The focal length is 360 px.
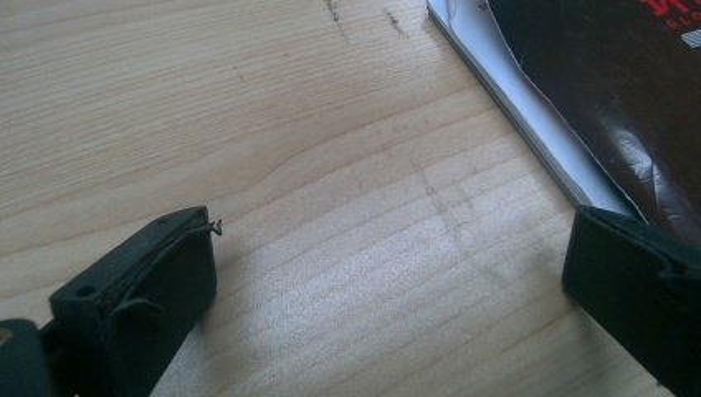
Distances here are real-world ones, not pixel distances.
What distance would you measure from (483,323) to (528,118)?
0.068 m

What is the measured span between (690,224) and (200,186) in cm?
14.3

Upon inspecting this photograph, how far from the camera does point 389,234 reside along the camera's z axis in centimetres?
10.4

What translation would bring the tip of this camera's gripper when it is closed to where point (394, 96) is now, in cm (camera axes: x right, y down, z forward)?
(0.6, -4.3, 1.2)

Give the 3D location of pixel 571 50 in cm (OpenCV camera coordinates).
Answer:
(7.9, -5.3, 12.8)

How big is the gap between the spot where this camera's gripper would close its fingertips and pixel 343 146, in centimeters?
2.7

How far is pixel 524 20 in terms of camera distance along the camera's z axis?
13.5cm

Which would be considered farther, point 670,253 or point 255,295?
point 255,295

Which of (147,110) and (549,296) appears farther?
(147,110)

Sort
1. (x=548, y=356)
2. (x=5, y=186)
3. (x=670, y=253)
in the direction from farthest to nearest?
(x=5, y=186) > (x=548, y=356) > (x=670, y=253)

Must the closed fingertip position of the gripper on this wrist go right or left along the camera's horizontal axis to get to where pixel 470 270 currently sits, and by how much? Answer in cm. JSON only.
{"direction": "right", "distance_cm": 2.4}

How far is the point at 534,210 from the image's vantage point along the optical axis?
0.107 m

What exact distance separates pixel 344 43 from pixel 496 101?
0.060 metres

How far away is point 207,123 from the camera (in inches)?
4.77

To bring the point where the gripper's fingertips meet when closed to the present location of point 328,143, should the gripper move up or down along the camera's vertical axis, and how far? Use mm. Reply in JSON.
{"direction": "up", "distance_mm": 26}

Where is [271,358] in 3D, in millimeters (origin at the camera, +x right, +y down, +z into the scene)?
(-20, 41, 92)

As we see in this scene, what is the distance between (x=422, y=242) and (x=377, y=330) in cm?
2.7

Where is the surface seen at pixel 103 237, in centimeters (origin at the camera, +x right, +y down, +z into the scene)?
(-7.3, 1.1, 10.5)

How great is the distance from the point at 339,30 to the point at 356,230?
3.27 inches

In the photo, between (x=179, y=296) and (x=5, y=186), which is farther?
(x=5, y=186)

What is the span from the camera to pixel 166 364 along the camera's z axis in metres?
0.069

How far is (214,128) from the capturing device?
0.394ft

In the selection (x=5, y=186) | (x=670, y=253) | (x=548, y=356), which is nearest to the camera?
(x=670, y=253)

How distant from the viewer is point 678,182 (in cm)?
10.5

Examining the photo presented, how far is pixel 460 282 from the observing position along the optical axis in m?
0.099

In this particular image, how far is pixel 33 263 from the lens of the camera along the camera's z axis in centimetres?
10.2

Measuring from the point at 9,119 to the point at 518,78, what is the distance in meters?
0.177
